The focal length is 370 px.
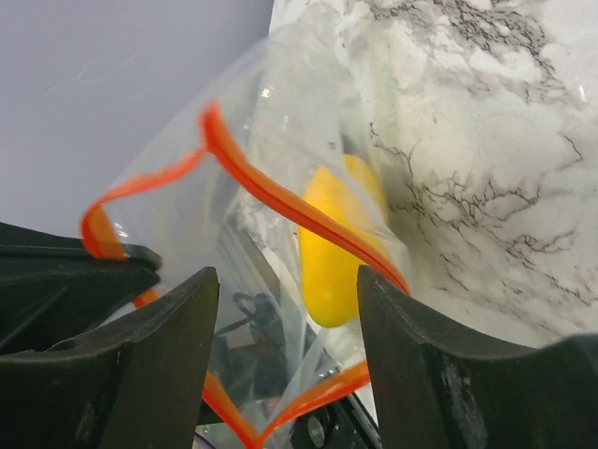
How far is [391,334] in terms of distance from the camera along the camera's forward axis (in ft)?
0.295

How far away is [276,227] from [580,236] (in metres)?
0.334

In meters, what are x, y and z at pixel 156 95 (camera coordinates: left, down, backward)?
(0.197, -0.177, -0.495)

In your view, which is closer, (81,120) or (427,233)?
(427,233)

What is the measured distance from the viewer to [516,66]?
19.8 centimetres

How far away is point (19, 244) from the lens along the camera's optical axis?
15.3cm

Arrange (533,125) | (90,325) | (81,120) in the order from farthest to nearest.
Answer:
(81,120)
(533,125)
(90,325)

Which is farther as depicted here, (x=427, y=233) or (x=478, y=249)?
(x=427, y=233)

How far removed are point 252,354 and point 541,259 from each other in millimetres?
320

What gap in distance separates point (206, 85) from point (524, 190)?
445 mm

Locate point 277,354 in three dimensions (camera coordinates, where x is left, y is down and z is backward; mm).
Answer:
(27, 149, -425)

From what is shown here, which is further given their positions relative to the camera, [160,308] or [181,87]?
[181,87]

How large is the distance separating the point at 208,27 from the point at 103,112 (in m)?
0.178

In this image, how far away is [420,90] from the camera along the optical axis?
0.256 meters

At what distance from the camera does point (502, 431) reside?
0.047 m

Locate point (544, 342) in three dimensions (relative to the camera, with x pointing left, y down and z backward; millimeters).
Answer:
(-127, 61, -190)

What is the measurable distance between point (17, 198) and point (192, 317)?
0.511 meters

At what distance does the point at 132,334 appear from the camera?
8.1 cm

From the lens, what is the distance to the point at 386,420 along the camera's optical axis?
0.315 feet

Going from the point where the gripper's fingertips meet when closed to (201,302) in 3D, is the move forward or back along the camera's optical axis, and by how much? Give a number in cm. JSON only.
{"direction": "back", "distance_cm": 2.9}

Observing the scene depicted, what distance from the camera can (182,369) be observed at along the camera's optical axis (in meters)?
0.102

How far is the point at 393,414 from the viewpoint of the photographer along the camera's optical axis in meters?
0.088

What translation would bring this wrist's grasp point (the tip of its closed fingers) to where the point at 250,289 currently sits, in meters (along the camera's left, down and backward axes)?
(0.068, 0.073, -0.389)

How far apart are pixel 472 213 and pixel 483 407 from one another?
194mm

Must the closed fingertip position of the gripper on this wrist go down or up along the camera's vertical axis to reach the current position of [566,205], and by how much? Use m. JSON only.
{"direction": "up", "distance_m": 0.030}

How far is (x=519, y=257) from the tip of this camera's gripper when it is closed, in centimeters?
13.6

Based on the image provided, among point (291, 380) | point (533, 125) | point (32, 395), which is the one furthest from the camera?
point (291, 380)
